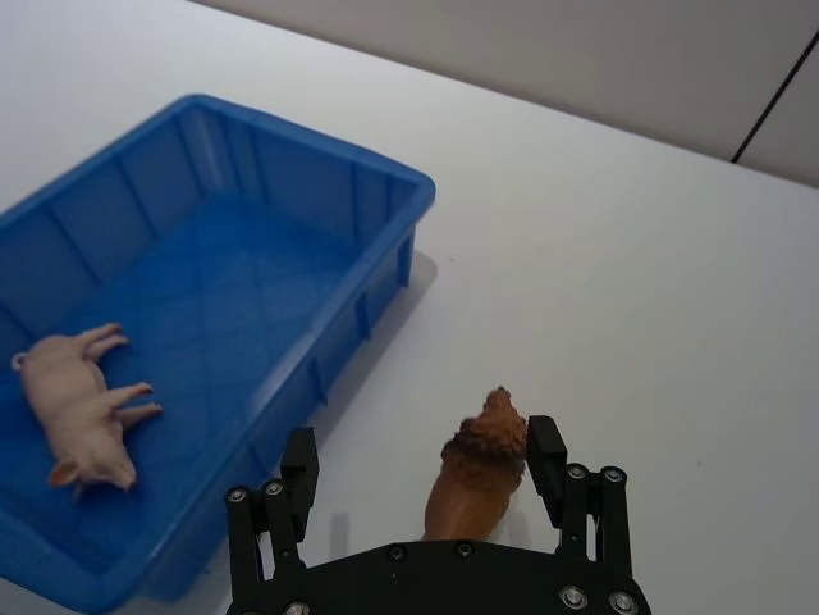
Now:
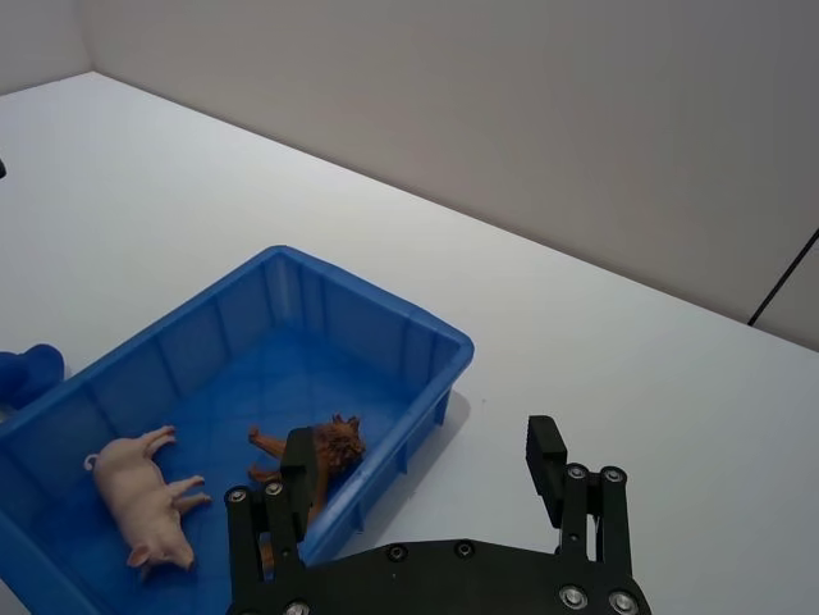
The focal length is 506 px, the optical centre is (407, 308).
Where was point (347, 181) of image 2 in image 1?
[278, 40]
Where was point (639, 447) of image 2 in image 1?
[622, 293]
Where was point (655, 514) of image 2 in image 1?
[642, 357]
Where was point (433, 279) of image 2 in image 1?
[385, 138]
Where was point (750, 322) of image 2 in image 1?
[734, 159]
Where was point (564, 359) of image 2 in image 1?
[537, 210]
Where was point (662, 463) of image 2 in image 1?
[647, 306]
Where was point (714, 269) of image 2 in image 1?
[696, 102]
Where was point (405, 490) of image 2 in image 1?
[369, 357]
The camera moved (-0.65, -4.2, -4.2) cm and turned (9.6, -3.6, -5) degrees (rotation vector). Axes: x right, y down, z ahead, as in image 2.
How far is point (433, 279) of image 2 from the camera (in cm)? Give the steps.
In image 1: (385, 138)
Lens distortion: small
Corrected for the turn = (385, 138) rotated by (-9.6, 3.6, 5) degrees = (428, 228)
Disparity in y = 228 - 279 = -51 px
Pixels from centre = 228 - 308 = -80 px
Depth = (focal length * move down - pixels from centre * move ahead) / disparity = (506 * (-4.2) - (-80) * (-4.2)) / (-51) = (-2125.2 - 336) / (-51) = -2461.2 / (-51) = 48.3 cm
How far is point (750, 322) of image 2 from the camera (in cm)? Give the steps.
In image 1: (734, 159)
Lens distortion: small
Corrected for the turn = (734, 159) rotated by (-9.6, 3.6, 5) degrees = (778, 273)
Disparity in y = 273 - 322 = -49 px
Pixels from centre = 273 - 308 = -35 px
Depth = (focal length * move down - pixels from centre * move ahead) / disparity = (506 * (-4.2) - (-35) * (-4.2)) / (-49) = (-2125.2 - 147) / (-49) = -2272.2 / (-49) = 46.4 cm
